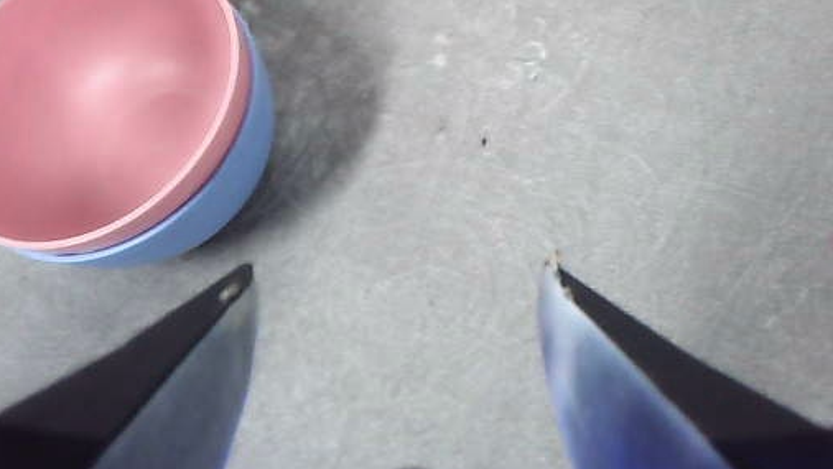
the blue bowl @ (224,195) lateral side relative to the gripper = left
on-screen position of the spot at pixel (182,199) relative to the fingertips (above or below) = above
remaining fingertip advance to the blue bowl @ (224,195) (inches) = 6.9
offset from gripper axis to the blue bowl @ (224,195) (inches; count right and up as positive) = [-3.0, -2.6]
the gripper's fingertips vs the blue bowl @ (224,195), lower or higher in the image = lower
